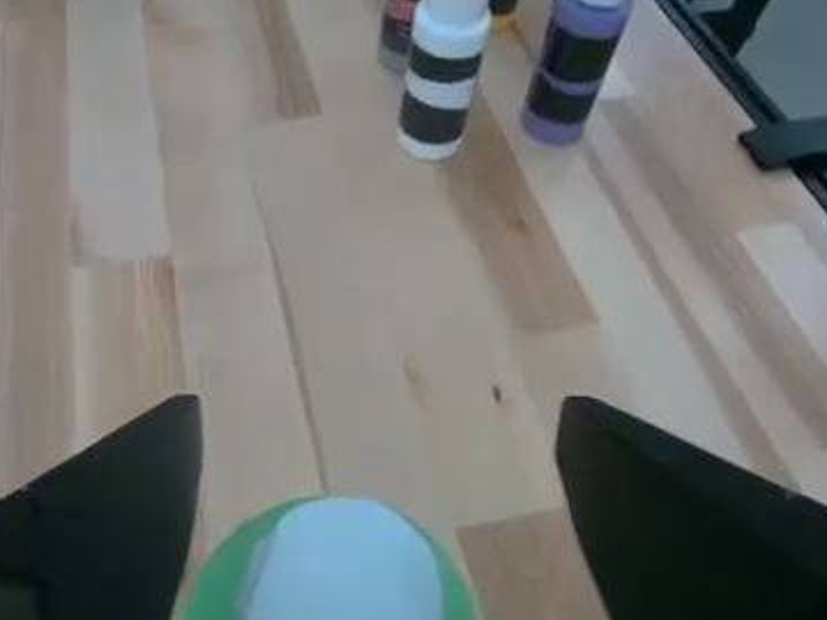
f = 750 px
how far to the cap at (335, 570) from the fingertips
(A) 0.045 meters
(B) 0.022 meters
(B) 0.022 meters
